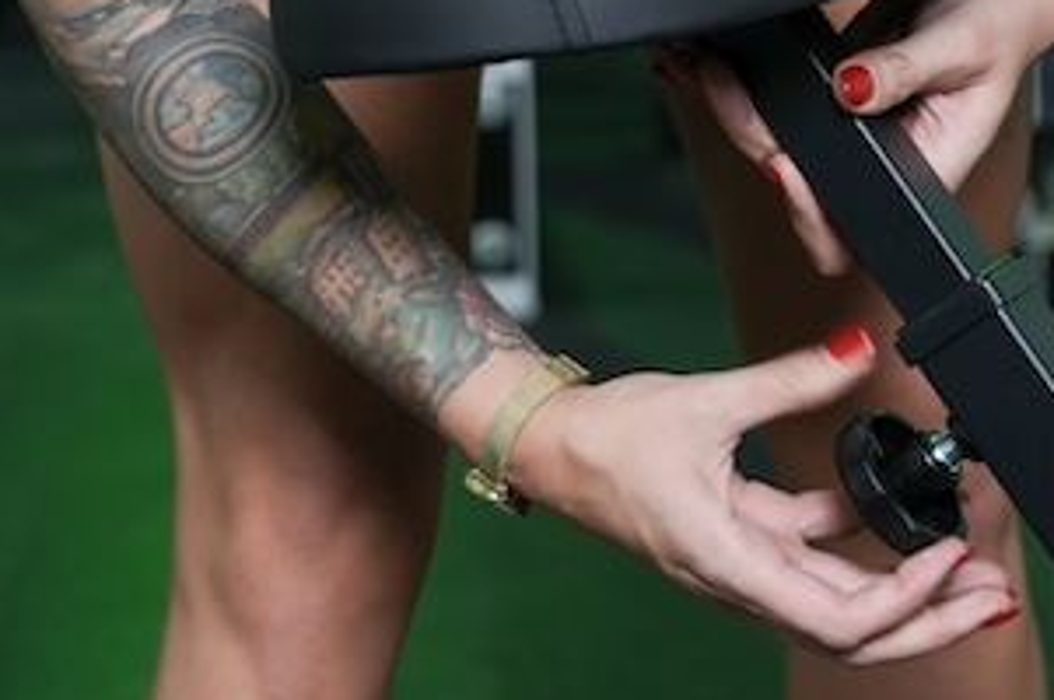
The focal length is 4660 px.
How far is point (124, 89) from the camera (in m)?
1.65
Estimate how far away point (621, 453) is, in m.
1.57
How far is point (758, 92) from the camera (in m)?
1.55
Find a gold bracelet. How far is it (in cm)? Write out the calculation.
Pixel: (512, 428)
Edges: (481, 498), (558, 355)
Span in pixels = sqrt((558 - 481)^2 + (498 - 355)^2) = 162 px
True span ≈ 5.7 cm
Distance from the camera = focal length * true span / span in pixels = 4660 * 5.7 / 162 = 164.0 cm
